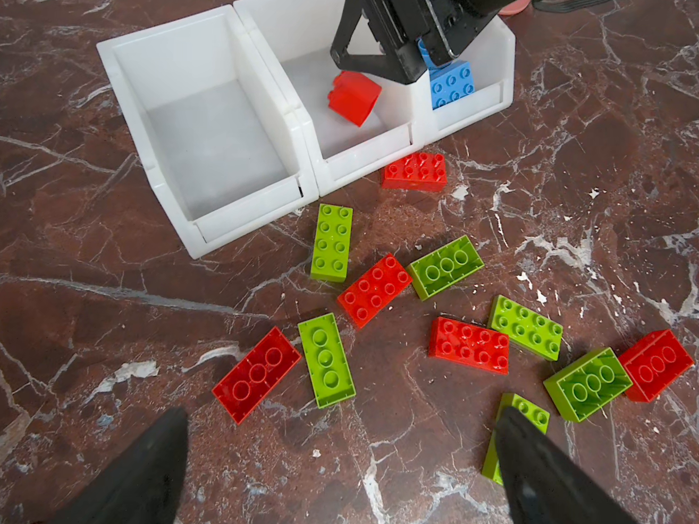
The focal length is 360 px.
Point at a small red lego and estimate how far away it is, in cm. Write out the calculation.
Location: (352, 97)
Edges: (333, 85), (373, 108)
Size in pixels = sqrt((373 - 333)**2 + (108 - 85)**2) = 46 px
Actual size ~ 4.6 cm
Depth = focal length * actual size / size in pixels = 360 * 4.6 / 46 = 36.0 cm
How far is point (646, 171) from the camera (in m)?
0.42
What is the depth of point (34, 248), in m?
0.31
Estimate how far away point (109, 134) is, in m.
0.36
